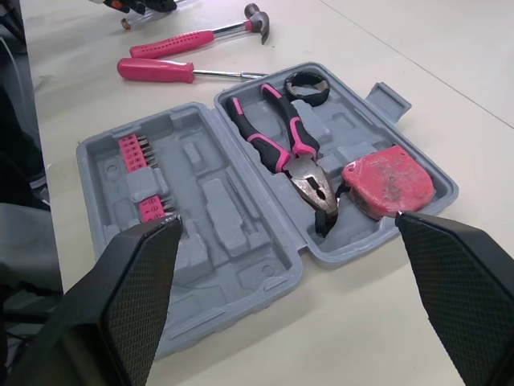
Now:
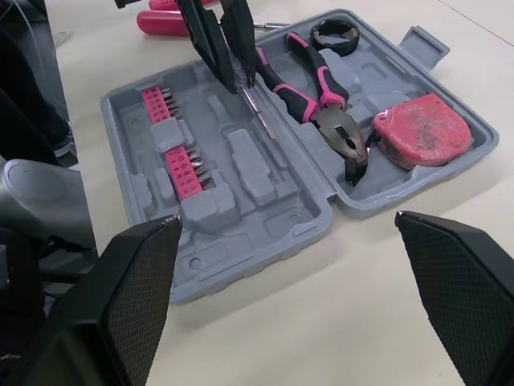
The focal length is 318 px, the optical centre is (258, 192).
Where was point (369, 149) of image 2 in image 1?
[339, 199]
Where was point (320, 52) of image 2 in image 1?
[292, 103]
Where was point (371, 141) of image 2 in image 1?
[341, 191]
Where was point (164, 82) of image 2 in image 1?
[141, 130]
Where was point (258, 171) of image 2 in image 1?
[231, 222]
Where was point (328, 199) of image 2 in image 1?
[299, 251]
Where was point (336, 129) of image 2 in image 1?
[307, 180]
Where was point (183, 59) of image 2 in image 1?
[161, 107]
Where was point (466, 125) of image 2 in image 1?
[428, 176]
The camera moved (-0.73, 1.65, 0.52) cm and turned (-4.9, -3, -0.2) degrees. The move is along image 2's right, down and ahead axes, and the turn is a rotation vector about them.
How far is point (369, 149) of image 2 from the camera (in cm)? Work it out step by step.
In image 1: (339, 199)
Lens distortion: small
Corrected for the turn = (339, 199) rotated by (4.9, 3, 0.2) degrees = (357, 172)
Disparity in y = 172 - 149 = 23 px
Pixels from centre = 172 - 192 = -20 px
Depth = (focal length × move down - pixels from centre × move ahead) / disparity = (318 × 1.65 - (-20) × 0.52) / 23 = (524.7 - (-10.4)) / 23 = 535.1 / 23 = 23.3 cm
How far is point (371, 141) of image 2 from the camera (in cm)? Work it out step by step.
In image 1: (341, 191)
Lens distortion: small
Corrected for the turn = (341, 191) rotated by (4.9, 3, 0.2) degrees = (359, 164)
Disparity in y = 164 - 141 = 23 px
Pixels from centre = 164 - 192 = -28 px
Depth = (focal length × move down - pixels from centre × move ahead) / disparity = (318 × 1.65 - (-28) × 0.52) / 23 = (524.7 - (-14.56)) / 23 = 539.26 / 23 = 23.4 cm
